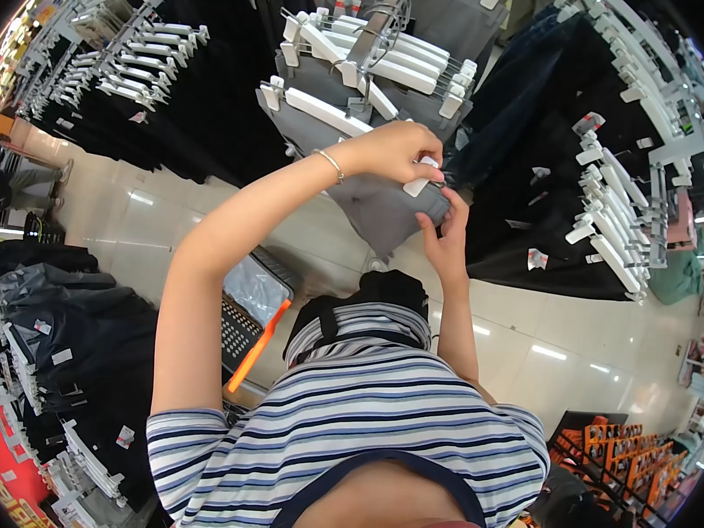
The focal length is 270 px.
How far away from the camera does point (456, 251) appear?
0.356m

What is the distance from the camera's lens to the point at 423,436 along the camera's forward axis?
19.4 cm

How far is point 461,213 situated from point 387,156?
13.3cm

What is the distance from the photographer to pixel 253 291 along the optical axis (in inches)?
49.86

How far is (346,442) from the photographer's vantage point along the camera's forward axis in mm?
189

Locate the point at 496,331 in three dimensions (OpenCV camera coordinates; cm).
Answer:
(88.1, 41.0, 145.2)

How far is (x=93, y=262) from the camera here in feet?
5.324

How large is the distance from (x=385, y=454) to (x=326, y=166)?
0.878 feet

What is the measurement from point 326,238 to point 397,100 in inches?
47.74

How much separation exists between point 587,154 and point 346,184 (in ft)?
1.507

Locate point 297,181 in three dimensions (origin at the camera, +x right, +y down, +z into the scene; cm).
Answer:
(-5.3, -8.1, 25.5)

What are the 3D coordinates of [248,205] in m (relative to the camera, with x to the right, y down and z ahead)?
(-0.099, -0.057, 0.243)

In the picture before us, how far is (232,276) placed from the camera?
4.147ft

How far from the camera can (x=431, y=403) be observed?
22.3 centimetres

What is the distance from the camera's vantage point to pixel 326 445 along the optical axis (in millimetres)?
184

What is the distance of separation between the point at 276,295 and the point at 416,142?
1154 millimetres

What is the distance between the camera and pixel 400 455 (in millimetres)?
162

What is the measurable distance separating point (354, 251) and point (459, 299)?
120.3 centimetres
